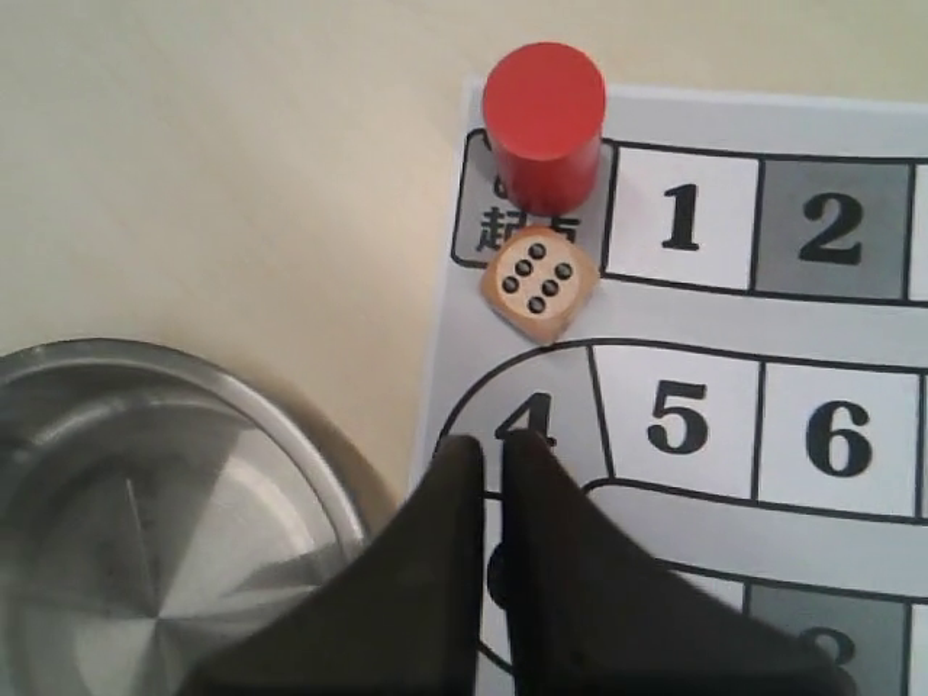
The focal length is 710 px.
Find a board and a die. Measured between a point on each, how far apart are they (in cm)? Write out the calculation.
Board: at (856, 305), depth: about 23.0 cm
Die: at (537, 283), depth: about 21.4 cm
Offset in the image plane: about 10.3 cm
Depth offset = 23.0 - 21.4 = 1.6 cm
Total distance = sqrt(offset in the image plane^2 + depth offset^2) = sqrt(10.3^2 + 1.6^2) = 10.4 cm
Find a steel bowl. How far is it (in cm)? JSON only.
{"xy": [263, 399], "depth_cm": 20.5}
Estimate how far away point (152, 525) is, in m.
0.246
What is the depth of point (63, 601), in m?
0.246
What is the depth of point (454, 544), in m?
0.081
